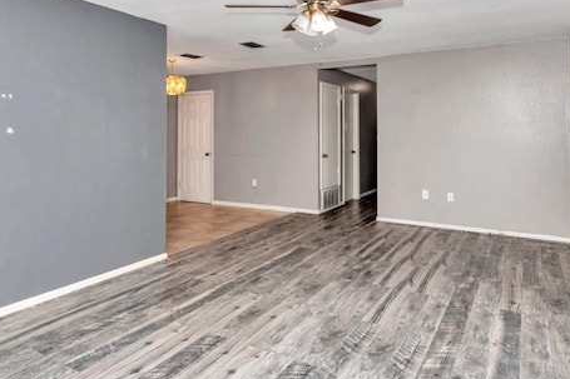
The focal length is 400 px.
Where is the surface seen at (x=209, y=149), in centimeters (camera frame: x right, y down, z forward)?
(-135, -74, 719)

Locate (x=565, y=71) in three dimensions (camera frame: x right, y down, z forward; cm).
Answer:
(320, -134, 429)

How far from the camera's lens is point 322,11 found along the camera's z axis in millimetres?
2621

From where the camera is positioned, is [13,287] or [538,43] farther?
[538,43]

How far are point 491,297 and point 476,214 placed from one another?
86.1 inches

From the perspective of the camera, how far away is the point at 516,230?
15.7 feet

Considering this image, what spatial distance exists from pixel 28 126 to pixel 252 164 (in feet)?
13.2

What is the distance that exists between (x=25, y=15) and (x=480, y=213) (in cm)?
511

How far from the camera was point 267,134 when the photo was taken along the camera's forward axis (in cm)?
658

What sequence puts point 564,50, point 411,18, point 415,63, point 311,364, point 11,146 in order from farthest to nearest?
point 415,63 > point 564,50 > point 411,18 > point 11,146 > point 311,364

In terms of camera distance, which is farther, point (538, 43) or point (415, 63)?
point (415, 63)

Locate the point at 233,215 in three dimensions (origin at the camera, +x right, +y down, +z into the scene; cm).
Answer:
(-79, 39, 627)

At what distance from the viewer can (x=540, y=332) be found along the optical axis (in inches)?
98.5

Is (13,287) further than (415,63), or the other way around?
(415,63)

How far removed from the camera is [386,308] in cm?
290

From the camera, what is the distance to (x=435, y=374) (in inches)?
82.9

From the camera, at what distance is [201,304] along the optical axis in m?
3.05

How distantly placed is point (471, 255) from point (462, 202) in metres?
1.18

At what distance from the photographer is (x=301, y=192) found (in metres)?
6.40

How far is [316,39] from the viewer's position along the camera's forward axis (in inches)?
180

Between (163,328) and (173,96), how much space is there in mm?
5654

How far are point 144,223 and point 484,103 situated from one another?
419 cm

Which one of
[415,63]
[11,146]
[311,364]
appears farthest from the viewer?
[415,63]
